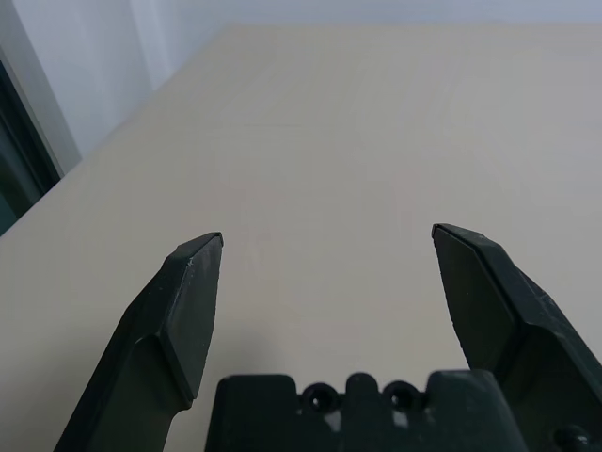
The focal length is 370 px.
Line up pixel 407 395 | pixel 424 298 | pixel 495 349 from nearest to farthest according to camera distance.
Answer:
pixel 407 395 → pixel 495 349 → pixel 424 298

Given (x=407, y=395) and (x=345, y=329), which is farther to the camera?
(x=345, y=329)

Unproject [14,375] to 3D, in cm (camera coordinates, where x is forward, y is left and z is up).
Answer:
(18.7, 14.7, -7.6)

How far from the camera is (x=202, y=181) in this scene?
33.4 cm

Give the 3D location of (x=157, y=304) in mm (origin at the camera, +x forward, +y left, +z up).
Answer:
(85, 33, -18)

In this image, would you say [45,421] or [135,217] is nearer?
[45,421]

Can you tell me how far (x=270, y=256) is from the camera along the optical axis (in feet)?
0.855

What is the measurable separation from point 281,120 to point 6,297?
317 mm

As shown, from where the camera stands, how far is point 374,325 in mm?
219

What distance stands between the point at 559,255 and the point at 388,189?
0.453 feet

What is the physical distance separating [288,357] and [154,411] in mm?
127

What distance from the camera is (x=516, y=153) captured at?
1.284 ft

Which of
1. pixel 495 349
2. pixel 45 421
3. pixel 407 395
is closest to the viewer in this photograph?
pixel 407 395

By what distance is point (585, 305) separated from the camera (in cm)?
23.4

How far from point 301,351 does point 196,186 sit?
0.186m

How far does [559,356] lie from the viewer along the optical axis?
0.230ft

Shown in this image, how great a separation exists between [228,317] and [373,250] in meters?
0.113

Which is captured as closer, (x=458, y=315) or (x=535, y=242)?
(x=458, y=315)

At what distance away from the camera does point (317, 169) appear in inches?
14.00

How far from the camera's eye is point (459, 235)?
0.109 m

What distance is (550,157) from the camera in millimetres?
385

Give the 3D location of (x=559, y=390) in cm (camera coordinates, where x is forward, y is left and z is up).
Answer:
(7.0, -4.8, -3.1)
